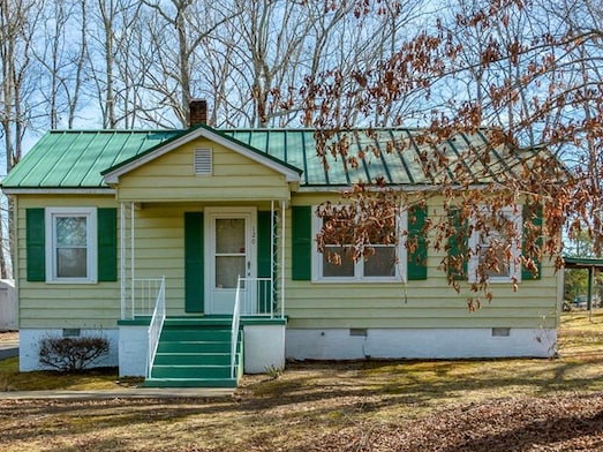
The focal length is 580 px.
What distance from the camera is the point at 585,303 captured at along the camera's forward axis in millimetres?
26612

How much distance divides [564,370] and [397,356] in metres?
2.79

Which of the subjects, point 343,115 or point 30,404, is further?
point 30,404

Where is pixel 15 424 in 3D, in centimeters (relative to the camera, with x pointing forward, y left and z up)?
(643, 323, -224)

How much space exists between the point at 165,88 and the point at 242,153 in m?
16.6

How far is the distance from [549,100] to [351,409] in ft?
12.9

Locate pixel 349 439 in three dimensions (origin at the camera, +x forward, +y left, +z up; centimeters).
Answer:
(544, -46, -202)

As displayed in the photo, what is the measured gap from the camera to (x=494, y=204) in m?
4.34

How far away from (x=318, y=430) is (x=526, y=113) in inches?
145

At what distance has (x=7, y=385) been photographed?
9055 millimetres

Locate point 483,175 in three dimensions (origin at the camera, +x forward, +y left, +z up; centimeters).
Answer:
(506, -159, 44)

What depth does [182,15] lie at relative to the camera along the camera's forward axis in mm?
21713

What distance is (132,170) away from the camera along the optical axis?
923 cm

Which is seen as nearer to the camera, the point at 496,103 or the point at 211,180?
the point at 496,103

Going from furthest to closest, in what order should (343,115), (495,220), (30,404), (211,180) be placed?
(211,180), (30,404), (343,115), (495,220)

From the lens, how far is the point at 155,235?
10.4m

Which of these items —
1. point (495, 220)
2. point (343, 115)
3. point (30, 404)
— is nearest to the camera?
point (495, 220)

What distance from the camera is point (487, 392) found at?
24.2 ft

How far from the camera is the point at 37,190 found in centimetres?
997

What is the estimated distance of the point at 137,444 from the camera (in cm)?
561

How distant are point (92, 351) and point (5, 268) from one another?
61.6 ft

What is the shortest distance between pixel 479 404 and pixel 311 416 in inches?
74.5

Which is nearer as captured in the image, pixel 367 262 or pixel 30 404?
pixel 30 404
